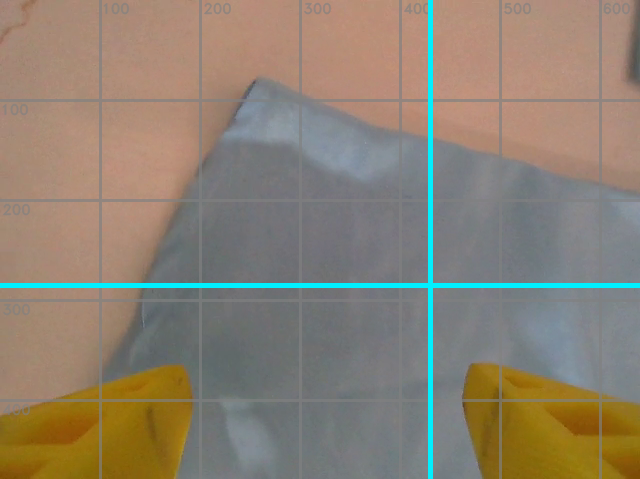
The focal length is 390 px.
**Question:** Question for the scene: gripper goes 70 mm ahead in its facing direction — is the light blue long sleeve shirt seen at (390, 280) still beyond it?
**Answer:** Yes.

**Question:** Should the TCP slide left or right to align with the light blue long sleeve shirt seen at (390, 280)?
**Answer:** Aligning the TCP with the light blue long sleeve shirt seen at (390, 280) requires a shift to the right.

